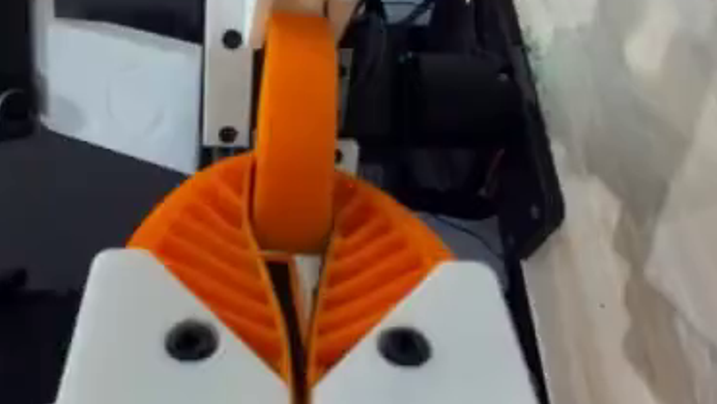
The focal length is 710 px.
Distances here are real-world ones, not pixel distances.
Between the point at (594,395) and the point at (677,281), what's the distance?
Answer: 9.8cm
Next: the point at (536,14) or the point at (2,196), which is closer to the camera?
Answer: the point at (536,14)
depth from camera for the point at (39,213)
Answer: 218.9cm
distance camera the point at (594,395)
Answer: 39.1cm
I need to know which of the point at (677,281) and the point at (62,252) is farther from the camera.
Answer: the point at (62,252)
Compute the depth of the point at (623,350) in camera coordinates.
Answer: 36.3cm
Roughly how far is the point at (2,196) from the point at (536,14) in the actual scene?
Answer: 212.9cm
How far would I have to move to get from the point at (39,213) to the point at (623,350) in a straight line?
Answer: 216.0cm
